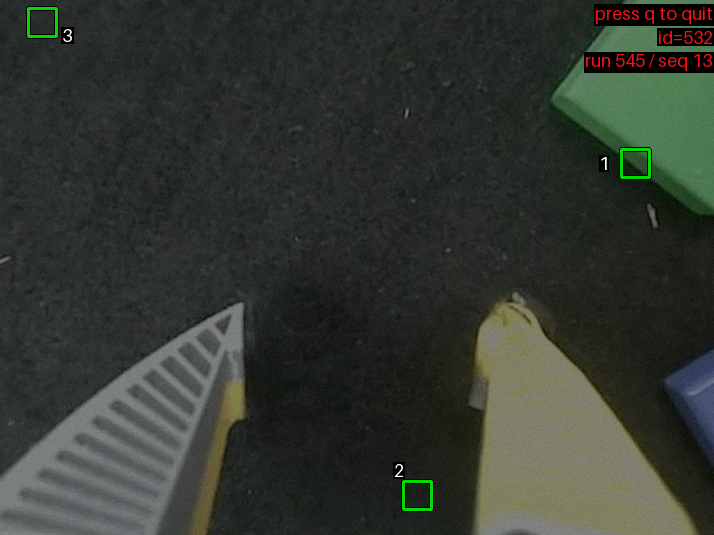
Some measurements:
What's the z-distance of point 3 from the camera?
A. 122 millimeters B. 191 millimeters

A.

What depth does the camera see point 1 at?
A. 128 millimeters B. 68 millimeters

A.

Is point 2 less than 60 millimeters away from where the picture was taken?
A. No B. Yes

A.

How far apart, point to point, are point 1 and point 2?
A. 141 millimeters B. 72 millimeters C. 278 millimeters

B.

